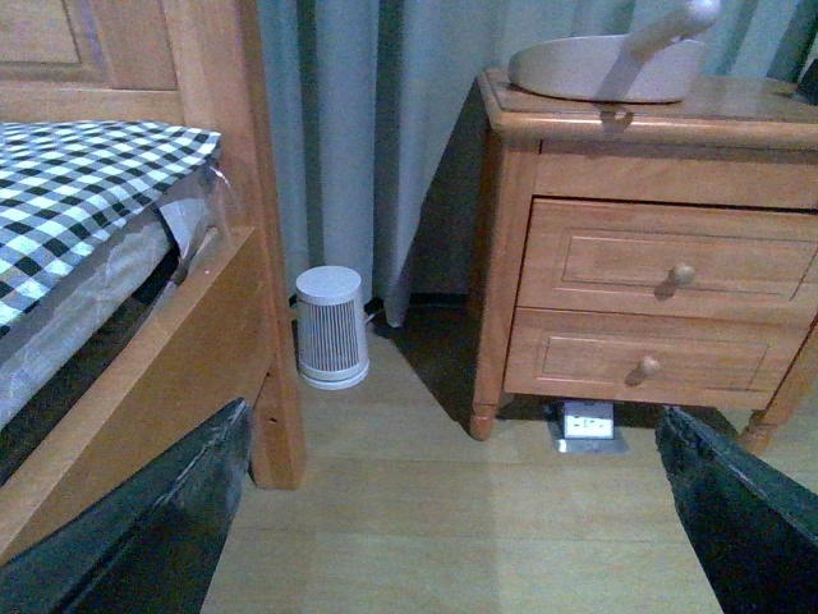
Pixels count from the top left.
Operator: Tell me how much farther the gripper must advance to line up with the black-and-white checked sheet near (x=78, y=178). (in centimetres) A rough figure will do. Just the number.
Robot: 23
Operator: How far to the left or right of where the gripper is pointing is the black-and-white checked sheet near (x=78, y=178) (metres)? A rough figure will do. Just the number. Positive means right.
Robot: -0.21
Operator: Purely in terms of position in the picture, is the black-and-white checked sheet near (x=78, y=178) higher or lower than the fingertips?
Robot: higher
